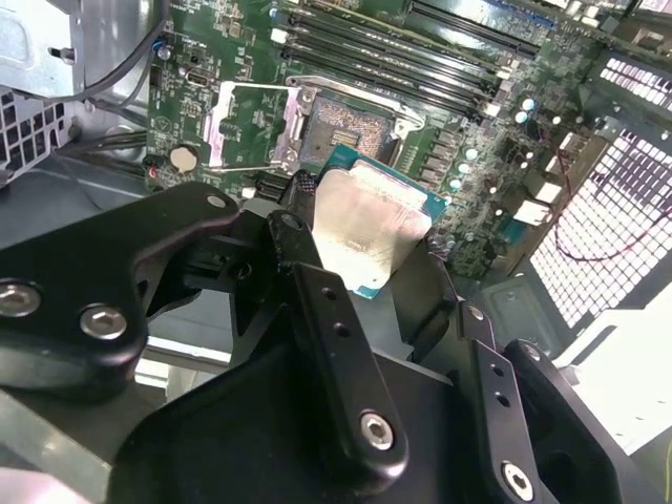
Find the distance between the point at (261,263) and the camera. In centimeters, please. around 10.7 centimeters
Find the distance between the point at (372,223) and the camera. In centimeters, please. around 14.5 centimeters
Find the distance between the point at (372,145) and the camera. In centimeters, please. around 30.9 centimeters
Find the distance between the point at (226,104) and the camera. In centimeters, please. around 25.4 centimeters
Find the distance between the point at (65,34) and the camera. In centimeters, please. around 19.9 centimeters
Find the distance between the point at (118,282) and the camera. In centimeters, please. around 6.8 centimeters
